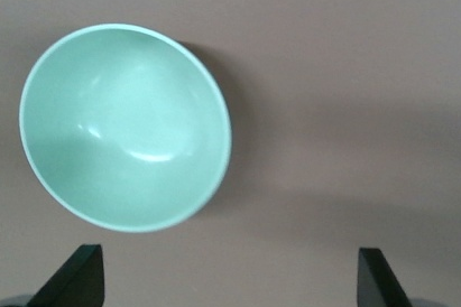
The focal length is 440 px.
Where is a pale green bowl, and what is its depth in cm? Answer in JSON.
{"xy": [123, 120], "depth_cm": 32.1}
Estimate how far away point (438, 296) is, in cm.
33.5
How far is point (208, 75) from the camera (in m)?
0.261
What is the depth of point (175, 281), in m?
0.351
